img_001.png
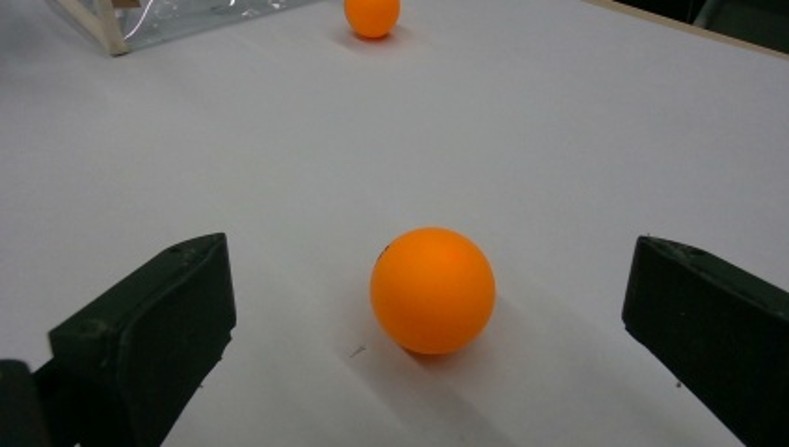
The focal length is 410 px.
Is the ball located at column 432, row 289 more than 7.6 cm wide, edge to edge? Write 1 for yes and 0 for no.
0
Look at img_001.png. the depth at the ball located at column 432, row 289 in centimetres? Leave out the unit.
11.4
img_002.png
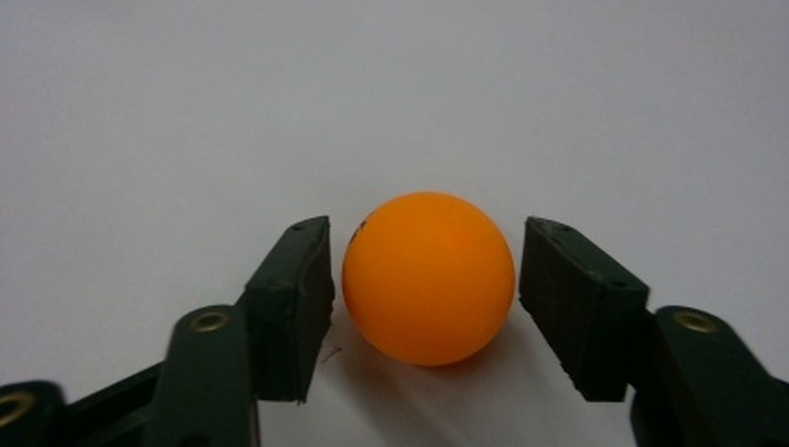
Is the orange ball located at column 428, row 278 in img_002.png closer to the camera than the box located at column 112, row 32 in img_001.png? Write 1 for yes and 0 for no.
1
